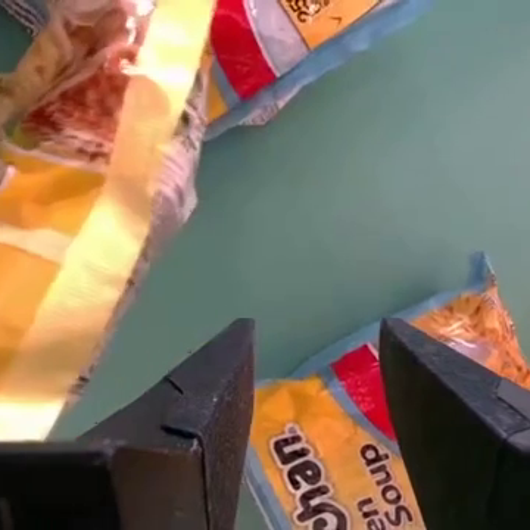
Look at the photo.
Input: Euclidean distance, fingertips → the packet at (326,471)?
Output: 7.0 centimetres
